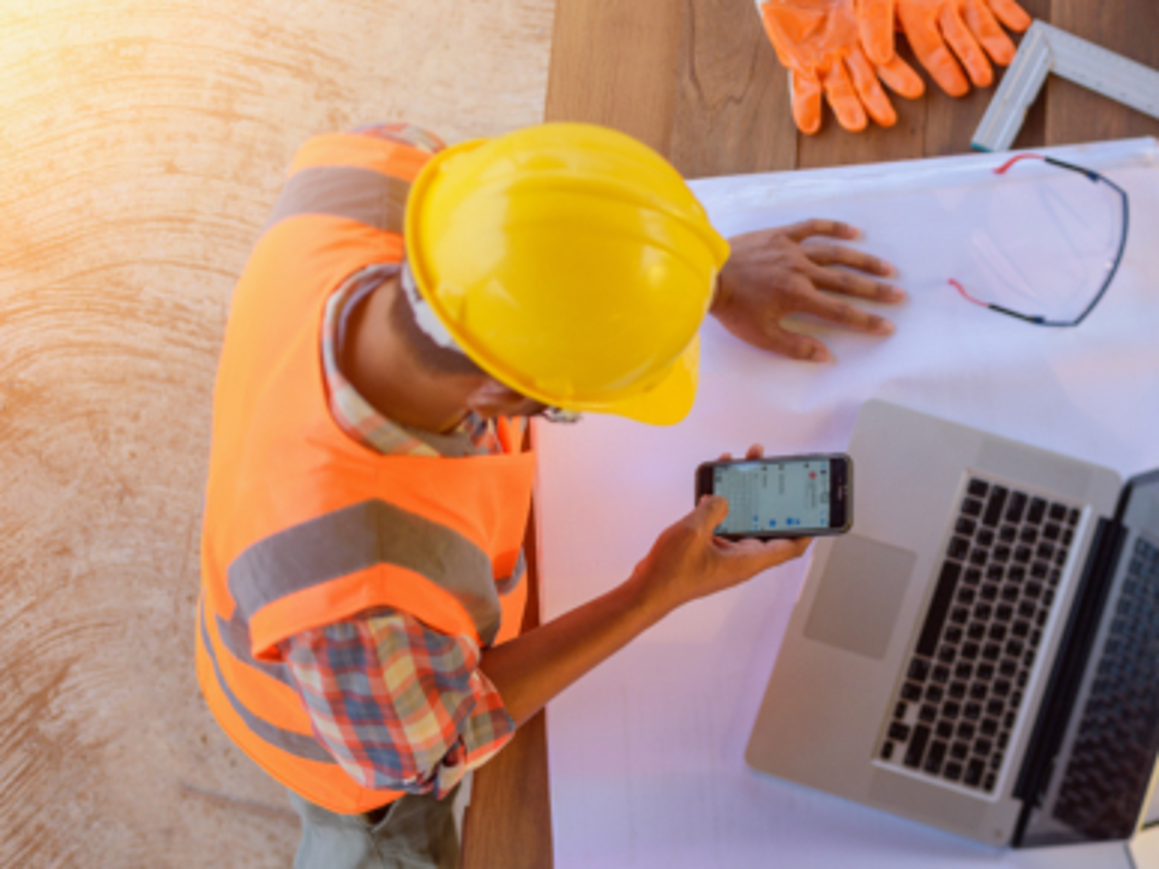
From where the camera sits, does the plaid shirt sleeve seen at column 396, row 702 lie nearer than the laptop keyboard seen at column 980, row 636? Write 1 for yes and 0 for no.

1

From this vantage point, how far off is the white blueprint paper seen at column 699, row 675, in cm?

120.0 cm

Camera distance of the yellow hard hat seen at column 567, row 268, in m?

0.837 m

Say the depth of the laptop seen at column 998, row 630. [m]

1.183 m

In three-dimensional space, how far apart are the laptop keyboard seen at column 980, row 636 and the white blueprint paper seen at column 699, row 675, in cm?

27.3 cm

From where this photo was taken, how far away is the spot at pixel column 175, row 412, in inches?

69.3 in

